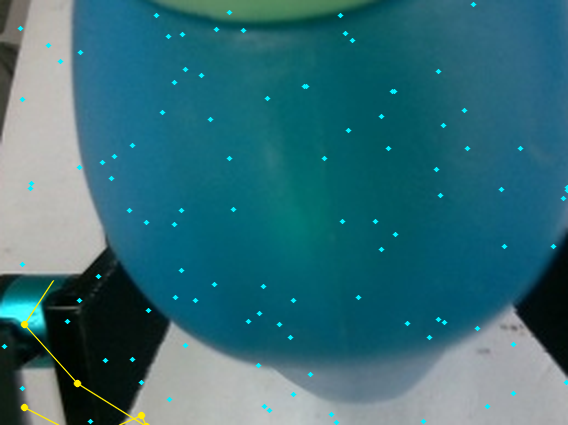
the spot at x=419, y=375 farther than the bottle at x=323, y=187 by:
11.6 cm
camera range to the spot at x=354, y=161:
6.0 cm
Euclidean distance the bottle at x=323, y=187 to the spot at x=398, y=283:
1.8 cm
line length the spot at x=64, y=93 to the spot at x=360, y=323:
24.9 cm
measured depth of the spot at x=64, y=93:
26.2 cm
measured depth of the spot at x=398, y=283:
6.6 cm
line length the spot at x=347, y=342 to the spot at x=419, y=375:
12.3 cm
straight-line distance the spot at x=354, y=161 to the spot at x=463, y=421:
15.2 cm
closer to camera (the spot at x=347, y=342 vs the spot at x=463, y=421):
the spot at x=347, y=342
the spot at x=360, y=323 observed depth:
6.7 cm
